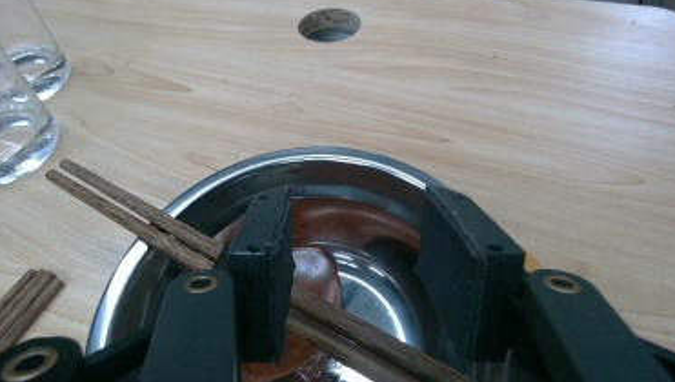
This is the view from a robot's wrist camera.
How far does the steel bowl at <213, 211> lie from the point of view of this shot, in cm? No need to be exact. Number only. 16
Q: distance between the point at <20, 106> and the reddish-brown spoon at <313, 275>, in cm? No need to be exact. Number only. 20
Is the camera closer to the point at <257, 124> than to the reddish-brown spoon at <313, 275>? no
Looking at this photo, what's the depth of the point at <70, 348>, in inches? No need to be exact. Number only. 2
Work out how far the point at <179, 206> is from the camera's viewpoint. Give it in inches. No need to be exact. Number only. 6
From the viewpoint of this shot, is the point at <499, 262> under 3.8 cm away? no
